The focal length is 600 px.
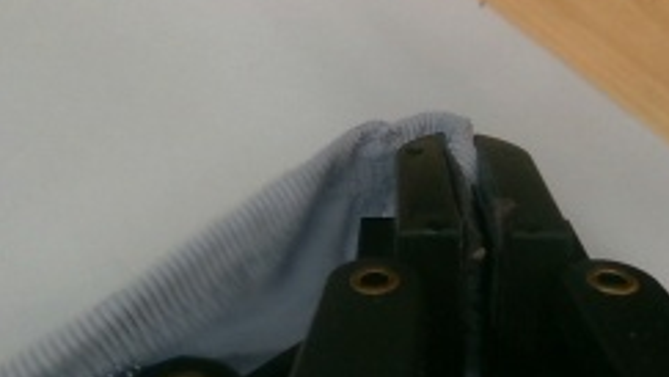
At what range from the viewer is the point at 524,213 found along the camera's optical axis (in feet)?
0.27

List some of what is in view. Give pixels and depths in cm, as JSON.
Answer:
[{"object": "wooden strip", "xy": [667, 34], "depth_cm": 26.6}, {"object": "blue knit", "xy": [271, 268], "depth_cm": 20.5}]

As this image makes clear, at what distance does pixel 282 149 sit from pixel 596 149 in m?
0.12

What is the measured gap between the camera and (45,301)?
0.22m

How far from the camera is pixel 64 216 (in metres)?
0.23

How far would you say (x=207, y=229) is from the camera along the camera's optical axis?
8.12 inches

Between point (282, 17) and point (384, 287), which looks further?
point (282, 17)

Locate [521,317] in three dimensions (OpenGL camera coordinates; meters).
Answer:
(0.025, -0.017, -0.078)

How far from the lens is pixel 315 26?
0.26 metres

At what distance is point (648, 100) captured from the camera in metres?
0.25

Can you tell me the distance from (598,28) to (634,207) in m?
0.10

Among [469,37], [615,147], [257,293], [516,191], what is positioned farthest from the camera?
[469,37]

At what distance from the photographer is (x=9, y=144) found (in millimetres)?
242

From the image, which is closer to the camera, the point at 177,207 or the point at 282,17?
the point at 177,207

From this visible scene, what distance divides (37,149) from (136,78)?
0.05 m

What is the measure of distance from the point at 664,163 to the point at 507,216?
175 mm

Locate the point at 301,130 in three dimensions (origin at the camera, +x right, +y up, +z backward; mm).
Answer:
(-12, 23, -236)

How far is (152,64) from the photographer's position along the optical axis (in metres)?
0.25
